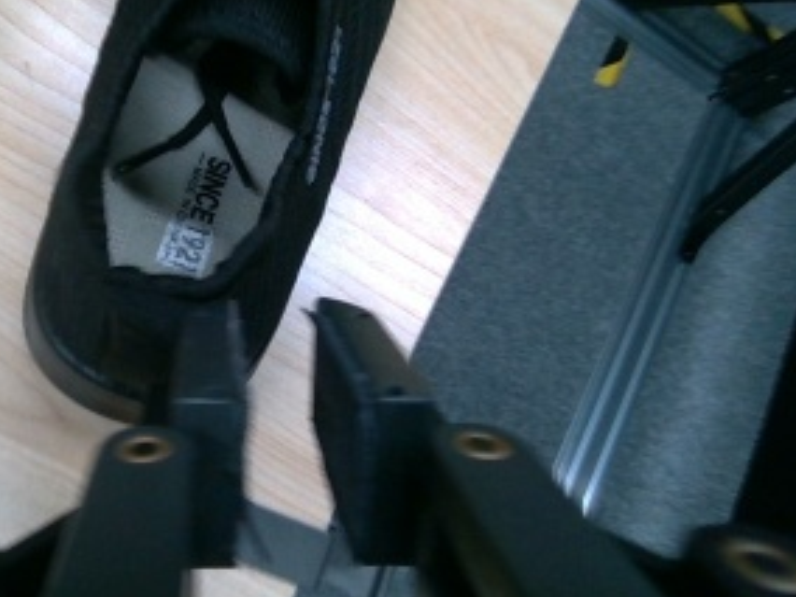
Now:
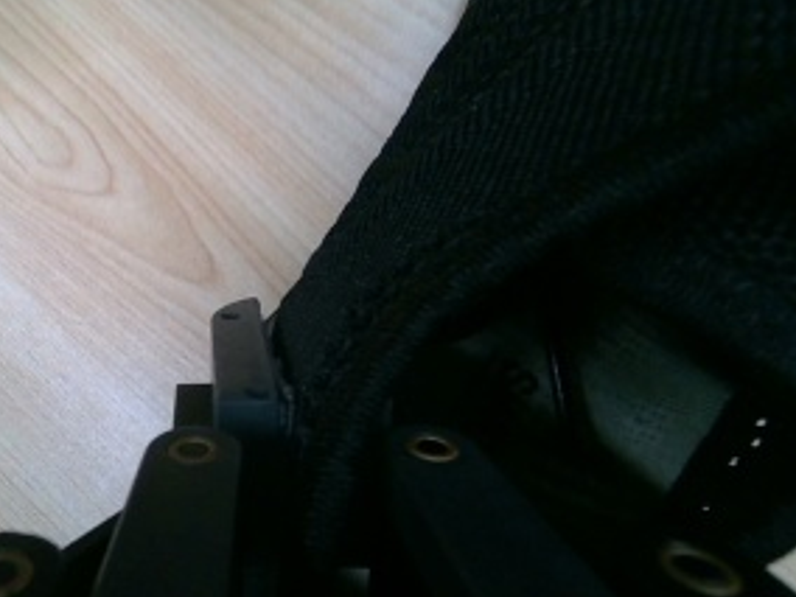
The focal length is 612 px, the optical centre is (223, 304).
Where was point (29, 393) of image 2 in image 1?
out of view
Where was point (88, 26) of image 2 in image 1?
out of view
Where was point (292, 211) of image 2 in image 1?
out of view
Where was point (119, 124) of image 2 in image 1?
out of view
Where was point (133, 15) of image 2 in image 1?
out of view
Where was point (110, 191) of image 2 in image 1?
out of view
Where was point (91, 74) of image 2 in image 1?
out of view
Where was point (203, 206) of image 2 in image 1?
out of view
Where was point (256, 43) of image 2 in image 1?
out of view
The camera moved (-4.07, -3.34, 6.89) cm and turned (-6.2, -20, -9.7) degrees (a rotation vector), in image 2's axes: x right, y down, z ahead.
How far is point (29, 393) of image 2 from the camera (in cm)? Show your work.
In image 1: out of view, so can't triangulate
Estimated depth ≈ 16.3 cm
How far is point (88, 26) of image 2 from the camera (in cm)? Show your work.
In image 1: out of view, so can't triangulate
Estimated depth ≈ 16.7 cm
